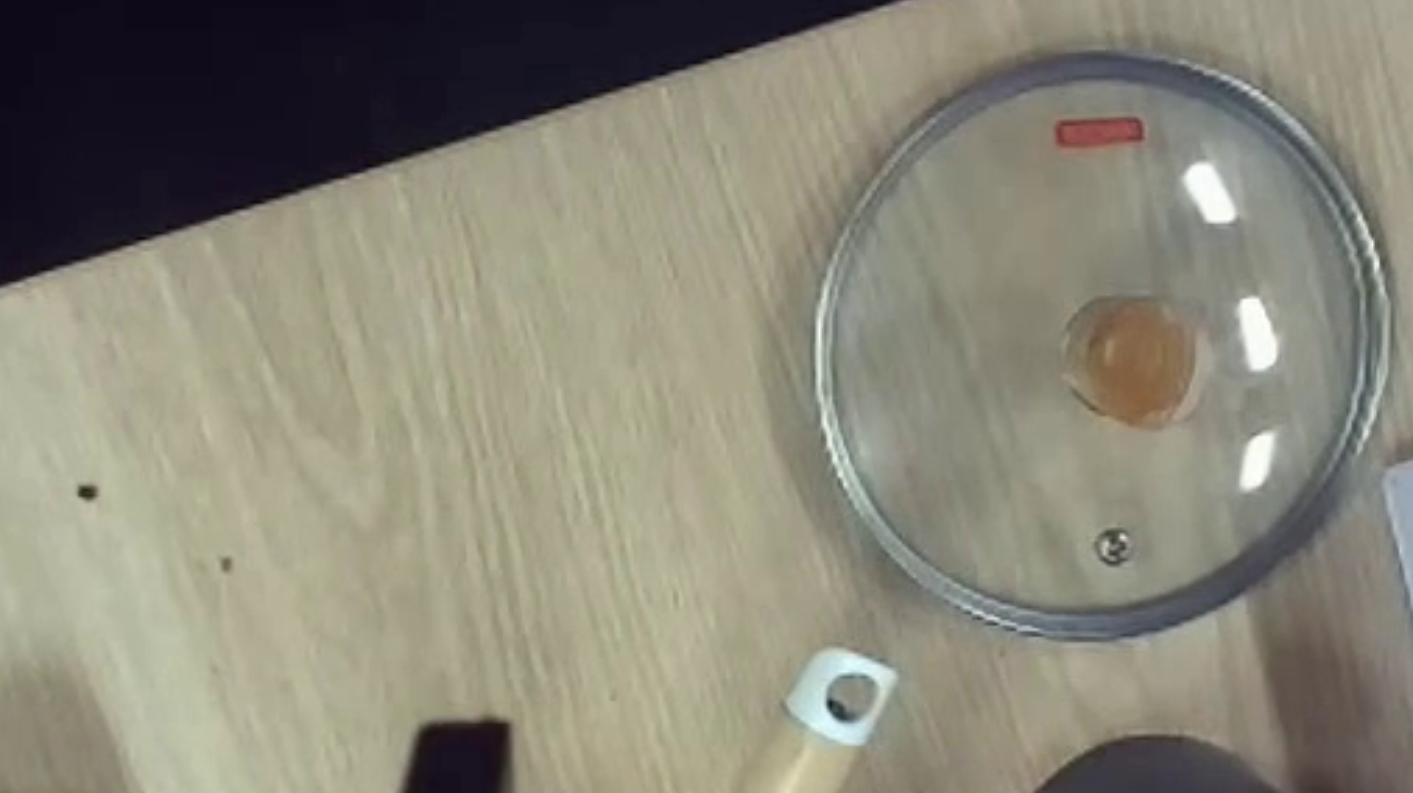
The real width of the lid @ column 1107, row 275 is roughly 0.171 m.
Along the camera's viewing axis, the lid @ column 1107, row 275 is 0.613 m out.
